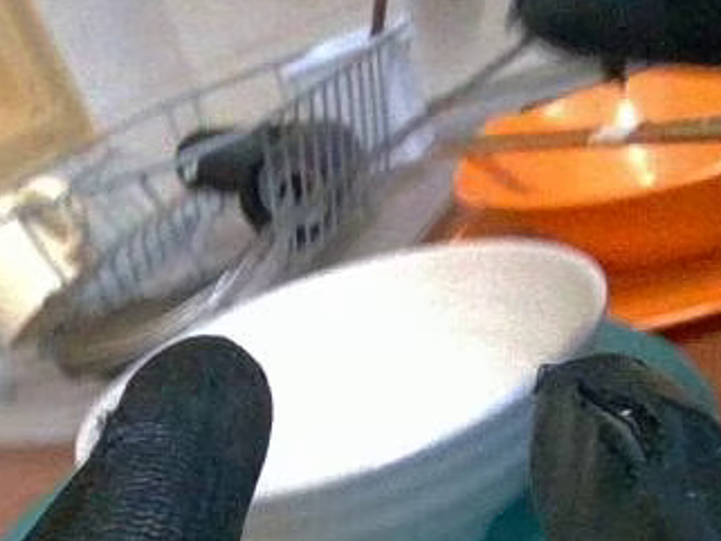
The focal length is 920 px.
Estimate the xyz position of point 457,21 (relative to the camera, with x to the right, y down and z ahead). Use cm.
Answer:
(8.5, -22.1, 82.8)

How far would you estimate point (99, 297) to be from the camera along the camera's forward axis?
59.2 centimetres

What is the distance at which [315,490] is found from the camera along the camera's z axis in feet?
0.68

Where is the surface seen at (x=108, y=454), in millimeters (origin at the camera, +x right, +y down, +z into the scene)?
(-22, 16, 76)

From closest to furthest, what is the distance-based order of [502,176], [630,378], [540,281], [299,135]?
1. [630,378]
2. [540,281]
3. [502,176]
4. [299,135]

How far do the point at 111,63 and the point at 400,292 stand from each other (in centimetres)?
59.4

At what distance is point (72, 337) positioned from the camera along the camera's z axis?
47.8cm

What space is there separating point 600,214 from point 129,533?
1.082ft

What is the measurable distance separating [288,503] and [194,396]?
12.7 centimetres

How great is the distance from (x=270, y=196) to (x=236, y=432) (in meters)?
0.49

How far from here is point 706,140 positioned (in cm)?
36.4

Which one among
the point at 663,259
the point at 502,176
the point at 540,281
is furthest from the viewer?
the point at 502,176

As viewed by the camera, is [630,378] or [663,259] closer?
[630,378]

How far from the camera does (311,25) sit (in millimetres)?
879

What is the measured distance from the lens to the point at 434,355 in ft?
1.10

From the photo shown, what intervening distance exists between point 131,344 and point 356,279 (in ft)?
0.51

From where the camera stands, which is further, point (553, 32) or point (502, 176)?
point (502, 176)

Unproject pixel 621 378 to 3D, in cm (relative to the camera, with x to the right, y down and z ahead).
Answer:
(2.5, 1.0, 8.7)

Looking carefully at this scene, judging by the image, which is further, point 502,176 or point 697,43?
point 502,176

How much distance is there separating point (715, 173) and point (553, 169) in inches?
4.31

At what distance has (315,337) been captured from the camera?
35.0cm

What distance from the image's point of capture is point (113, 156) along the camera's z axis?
810mm

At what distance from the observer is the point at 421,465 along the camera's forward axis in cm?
21.1
